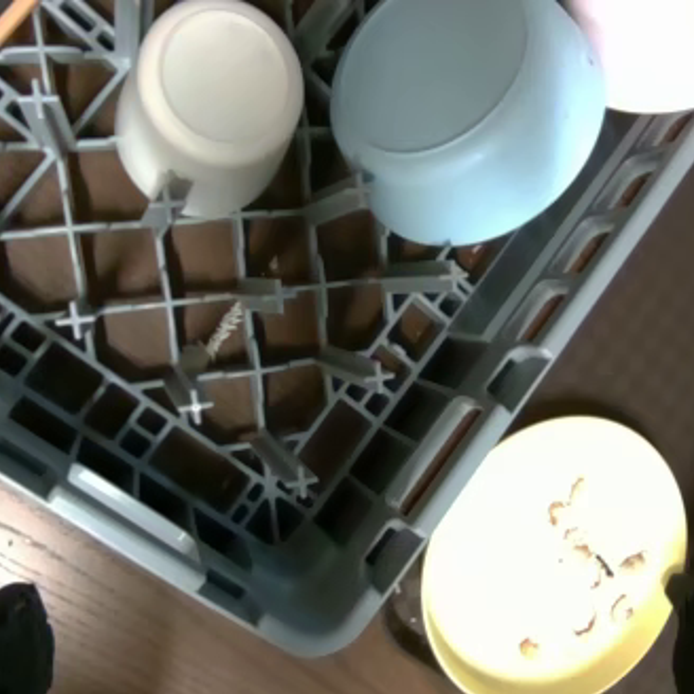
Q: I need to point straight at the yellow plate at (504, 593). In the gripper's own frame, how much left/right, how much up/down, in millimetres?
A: right 91 mm and down 229 mm
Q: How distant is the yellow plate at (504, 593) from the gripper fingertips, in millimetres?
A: 350 mm
